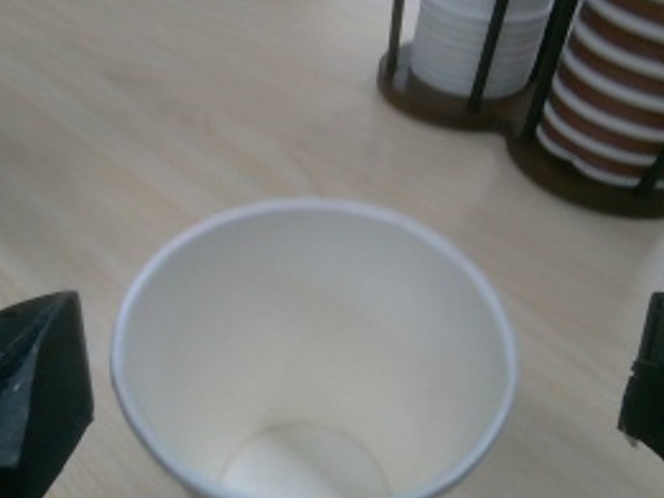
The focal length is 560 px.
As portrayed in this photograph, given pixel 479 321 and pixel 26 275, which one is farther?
pixel 26 275

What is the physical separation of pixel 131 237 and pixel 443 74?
8.09 inches

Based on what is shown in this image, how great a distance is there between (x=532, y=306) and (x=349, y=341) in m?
0.115

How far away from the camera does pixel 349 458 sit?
6.95 inches

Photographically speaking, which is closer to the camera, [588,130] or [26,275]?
[26,275]

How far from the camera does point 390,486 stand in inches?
6.63

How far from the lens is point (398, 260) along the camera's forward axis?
0.431 feet

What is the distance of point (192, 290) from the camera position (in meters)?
0.124

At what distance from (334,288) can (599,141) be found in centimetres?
19.2

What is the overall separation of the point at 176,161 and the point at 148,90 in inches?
3.27

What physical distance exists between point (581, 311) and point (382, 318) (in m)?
0.131

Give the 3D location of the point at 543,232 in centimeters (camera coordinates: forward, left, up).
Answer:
(27.2, -10.1, 0.8)

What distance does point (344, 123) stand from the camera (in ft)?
1.095

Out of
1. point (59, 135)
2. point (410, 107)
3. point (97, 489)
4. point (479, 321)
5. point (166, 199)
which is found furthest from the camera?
point (410, 107)

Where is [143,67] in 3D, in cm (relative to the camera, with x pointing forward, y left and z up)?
(37.1, 12.7, 12.3)

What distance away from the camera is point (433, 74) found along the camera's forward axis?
34.1 centimetres

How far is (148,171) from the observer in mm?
287

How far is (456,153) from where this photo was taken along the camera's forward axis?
316 millimetres

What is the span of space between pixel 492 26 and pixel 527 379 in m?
0.189

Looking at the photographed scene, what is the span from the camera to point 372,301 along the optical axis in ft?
0.463

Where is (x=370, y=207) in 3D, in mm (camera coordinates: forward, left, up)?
(277, -19, 21)

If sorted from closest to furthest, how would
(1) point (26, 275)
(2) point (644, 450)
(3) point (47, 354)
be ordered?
(3) point (47, 354), (2) point (644, 450), (1) point (26, 275)

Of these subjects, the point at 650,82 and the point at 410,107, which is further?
the point at 410,107
